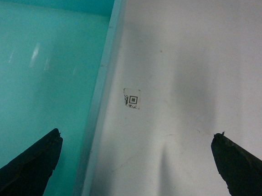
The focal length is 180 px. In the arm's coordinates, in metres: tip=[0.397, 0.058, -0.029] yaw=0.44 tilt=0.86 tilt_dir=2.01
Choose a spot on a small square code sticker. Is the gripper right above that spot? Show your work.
Small square code sticker: pixel (132, 100)
Where the gripper would land: (131, 143)
Gap right in the image ≈ 0.002 m
Gap up in the image ≈ 0.042 m
Image right, in the arm's axes = (cos(yaw), sin(yaw)) = (cos(0.44), sin(0.44)) = (0.905, 0.426)
Image up, in the arm's axes = (-sin(yaw), cos(yaw)) = (-0.426, 0.905)
Move = gap right · image right + gap up · image up = 0.002 · (0.905, 0.426) + 0.042 · (-0.426, 0.905) = (-0.016, 0.039) m
Target = tip + move = (0.397, 0.058) + (-0.016, 0.039) = (0.381, 0.097) m
Length of the move = √((-0.016)² + 0.039²) = 0.042 m
Lined up (within 0.02 m)? 0.042 ≥ 0.02, so no
